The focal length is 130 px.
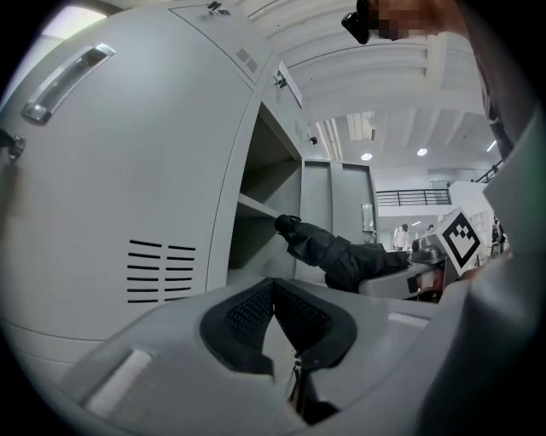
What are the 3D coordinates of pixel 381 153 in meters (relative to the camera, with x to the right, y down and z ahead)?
(4.531, -2.629, 4.082)

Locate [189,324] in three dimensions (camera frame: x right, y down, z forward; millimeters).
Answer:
(-40, 52, 44)

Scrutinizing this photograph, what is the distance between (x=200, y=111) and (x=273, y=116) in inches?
8.39

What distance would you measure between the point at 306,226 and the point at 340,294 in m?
0.153

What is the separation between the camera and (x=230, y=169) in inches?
6.78

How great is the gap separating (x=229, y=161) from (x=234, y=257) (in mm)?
455

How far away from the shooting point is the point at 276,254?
0.426m

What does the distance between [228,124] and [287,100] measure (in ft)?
1.203

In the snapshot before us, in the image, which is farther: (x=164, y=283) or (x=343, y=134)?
(x=343, y=134)

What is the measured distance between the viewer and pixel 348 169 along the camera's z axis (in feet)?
1.328

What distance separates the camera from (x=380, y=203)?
4.761 meters

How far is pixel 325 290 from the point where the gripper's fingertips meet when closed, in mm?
42

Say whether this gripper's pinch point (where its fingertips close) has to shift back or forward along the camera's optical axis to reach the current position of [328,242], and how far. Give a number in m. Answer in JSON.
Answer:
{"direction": "forward", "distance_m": 0.074}

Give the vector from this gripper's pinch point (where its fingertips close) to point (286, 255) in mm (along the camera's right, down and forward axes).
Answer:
(36, 71, 296)

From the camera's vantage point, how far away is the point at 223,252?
6.31 inches

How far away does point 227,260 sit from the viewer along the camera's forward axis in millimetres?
164

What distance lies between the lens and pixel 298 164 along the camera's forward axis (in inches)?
17.53

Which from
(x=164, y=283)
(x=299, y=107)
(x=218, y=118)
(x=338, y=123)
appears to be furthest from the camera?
(x=338, y=123)

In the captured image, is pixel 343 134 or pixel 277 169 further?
pixel 343 134

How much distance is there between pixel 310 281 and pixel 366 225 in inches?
9.78

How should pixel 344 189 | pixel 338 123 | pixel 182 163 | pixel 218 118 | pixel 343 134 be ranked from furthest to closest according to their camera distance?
pixel 343 134 → pixel 338 123 → pixel 344 189 → pixel 218 118 → pixel 182 163

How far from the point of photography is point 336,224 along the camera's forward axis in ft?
1.204

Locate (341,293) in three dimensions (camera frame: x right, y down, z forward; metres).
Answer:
(0.045, 0.051, 0.072)

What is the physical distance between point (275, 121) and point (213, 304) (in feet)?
1.246

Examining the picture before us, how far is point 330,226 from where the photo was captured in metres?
0.372

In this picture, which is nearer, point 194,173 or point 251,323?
point 251,323

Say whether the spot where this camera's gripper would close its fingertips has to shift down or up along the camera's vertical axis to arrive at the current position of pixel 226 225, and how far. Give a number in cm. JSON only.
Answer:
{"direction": "up", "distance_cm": 4.2}
